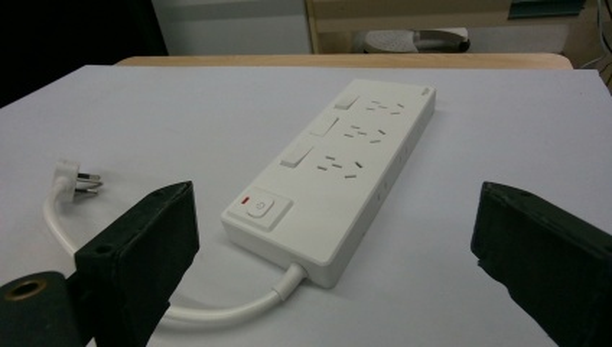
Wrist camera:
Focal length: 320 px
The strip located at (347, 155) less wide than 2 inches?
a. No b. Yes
a.
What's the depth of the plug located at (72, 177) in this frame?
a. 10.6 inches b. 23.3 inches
a.
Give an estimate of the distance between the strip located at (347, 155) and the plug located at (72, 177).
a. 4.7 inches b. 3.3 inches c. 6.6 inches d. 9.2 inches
d.
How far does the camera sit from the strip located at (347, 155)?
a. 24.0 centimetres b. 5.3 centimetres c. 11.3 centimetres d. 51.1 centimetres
a.
